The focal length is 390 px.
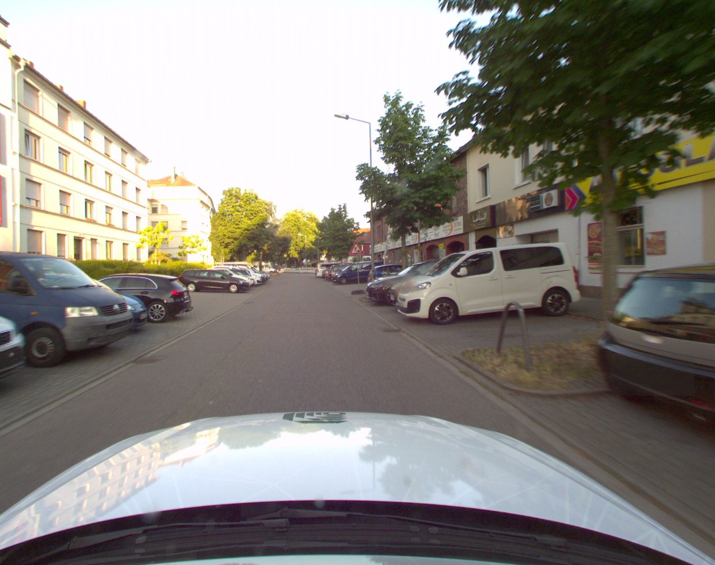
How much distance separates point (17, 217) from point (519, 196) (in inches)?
1053

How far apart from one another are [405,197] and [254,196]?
927 inches

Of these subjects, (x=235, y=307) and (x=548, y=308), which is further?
(x=235, y=307)

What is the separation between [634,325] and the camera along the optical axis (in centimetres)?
407

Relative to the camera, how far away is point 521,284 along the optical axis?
1056 cm

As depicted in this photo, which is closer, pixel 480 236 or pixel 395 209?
pixel 395 209

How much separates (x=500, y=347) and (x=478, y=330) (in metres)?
2.12

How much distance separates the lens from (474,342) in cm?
787

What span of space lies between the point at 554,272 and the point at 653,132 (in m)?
5.89

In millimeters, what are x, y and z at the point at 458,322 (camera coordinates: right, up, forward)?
(2515, -990, 10370)

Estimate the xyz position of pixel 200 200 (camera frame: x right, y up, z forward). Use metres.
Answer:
(-28.13, 14.48, 65.44)

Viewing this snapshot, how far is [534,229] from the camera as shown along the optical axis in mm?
16528

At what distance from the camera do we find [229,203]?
117ft

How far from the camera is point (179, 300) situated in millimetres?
11064

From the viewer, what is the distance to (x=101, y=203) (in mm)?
30204

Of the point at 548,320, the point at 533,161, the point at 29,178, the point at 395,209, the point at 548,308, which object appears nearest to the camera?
the point at 533,161

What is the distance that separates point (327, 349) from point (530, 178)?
14.6 feet

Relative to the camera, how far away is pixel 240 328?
9.79 meters

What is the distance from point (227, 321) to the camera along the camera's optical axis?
37.5 feet

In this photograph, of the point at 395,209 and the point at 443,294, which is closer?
the point at 443,294

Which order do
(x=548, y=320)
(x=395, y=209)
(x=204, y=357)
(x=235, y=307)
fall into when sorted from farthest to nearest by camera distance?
1. (x=395, y=209)
2. (x=235, y=307)
3. (x=548, y=320)
4. (x=204, y=357)

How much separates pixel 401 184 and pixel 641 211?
8.54m

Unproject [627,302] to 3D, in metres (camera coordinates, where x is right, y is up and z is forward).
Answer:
(2.79, -0.20, 4.46)
